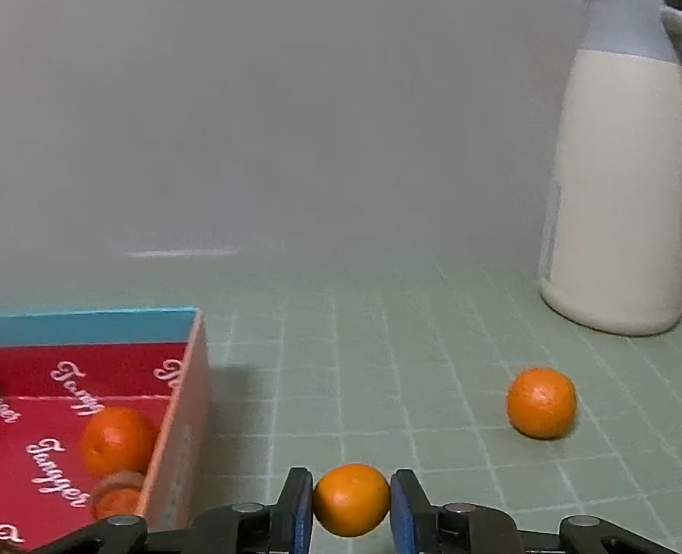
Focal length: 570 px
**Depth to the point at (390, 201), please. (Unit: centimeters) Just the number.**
49.2

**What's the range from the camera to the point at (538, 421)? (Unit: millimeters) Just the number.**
269

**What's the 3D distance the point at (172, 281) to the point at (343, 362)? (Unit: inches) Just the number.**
8.8

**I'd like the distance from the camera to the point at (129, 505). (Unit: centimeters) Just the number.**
19.8

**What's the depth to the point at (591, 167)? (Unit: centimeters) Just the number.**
36.7

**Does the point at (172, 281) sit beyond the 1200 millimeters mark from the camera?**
no

